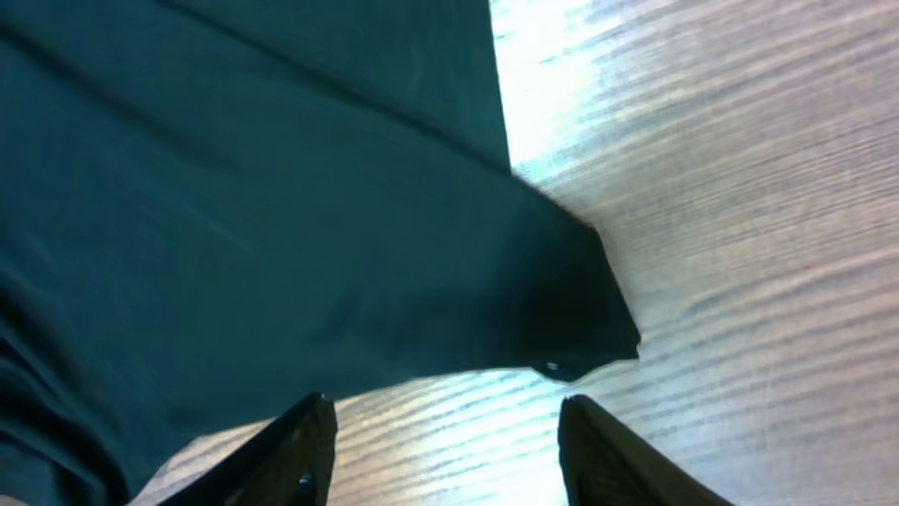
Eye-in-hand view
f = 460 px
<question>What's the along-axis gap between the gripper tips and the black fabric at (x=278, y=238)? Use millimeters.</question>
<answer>169</answer>
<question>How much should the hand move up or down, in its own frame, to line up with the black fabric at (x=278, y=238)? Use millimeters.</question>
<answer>down by 31</answer>
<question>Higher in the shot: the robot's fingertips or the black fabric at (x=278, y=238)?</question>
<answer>the black fabric at (x=278, y=238)</answer>
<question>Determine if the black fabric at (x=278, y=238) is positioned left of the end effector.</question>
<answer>yes</answer>
